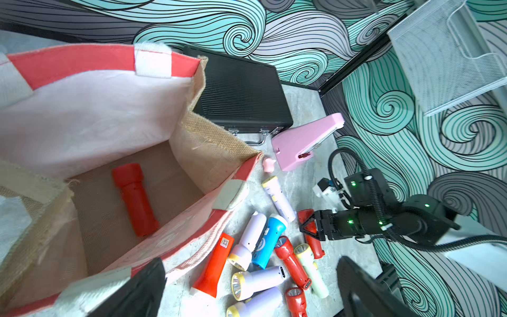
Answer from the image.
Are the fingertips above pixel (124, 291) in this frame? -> yes
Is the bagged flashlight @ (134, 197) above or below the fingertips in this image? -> above
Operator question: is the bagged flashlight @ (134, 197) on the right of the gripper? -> no
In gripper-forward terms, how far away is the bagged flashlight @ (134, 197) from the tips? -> ~18.9 cm
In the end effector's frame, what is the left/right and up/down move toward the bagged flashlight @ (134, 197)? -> 20.3 cm left / 10.4 cm down
